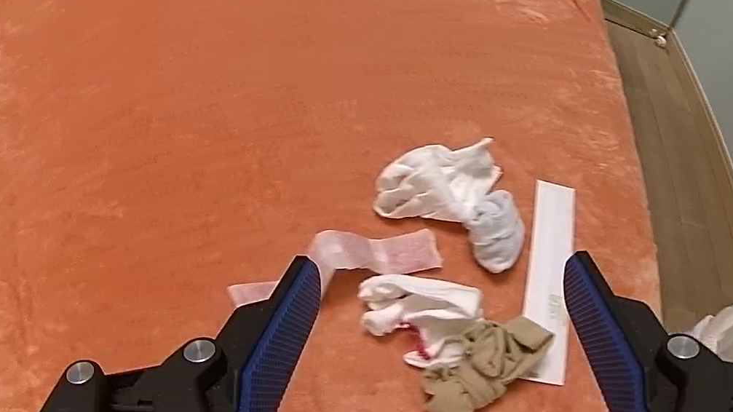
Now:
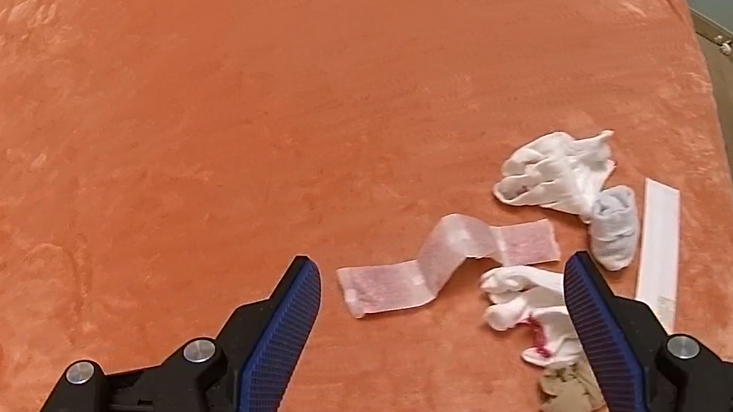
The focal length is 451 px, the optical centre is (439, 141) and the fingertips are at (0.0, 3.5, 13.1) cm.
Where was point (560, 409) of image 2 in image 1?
[440, 408]
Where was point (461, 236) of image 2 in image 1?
[333, 250]
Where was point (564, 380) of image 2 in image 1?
[444, 380]
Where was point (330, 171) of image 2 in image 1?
[224, 199]
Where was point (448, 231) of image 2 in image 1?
[321, 247]
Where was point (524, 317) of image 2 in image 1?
[401, 322]
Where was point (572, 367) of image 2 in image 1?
[453, 368]
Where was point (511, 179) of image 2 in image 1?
[386, 194]
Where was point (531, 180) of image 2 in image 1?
[405, 193]
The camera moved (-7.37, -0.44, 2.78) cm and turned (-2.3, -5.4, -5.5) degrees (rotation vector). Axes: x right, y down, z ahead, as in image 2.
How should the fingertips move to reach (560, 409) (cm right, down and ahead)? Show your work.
Match in image 1: (440, 408)
Lens distortion: too large to triangulate
Estimated depth ≈ 26.3 cm
Right of the camera ≈ 8.3 cm
Down from the camera ≈ 18.6 cm
Offset = (right, down, depth) - fingertips = (8.3, 18.6, 26.3) - (0.0, 3.5, 13.1) = (8.3, 15.1, 13.2) cm
Between the fingers? no
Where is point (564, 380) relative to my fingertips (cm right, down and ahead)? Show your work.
Match in image 1: (444, 380)
Lens distortion: too large to triangulate
Estimated depth ≈ 28.0 cm
Right of the camera ≈ 8.9 cm
Down from the camera ≈ 17.1 cm
Offset = (right, down, depth) - fingertips = (8.9, 17.1, 28.0) - (0.0, 3.5, 13.1) = (8.9, 13.6, 14.9) cm
Between the fingers? no
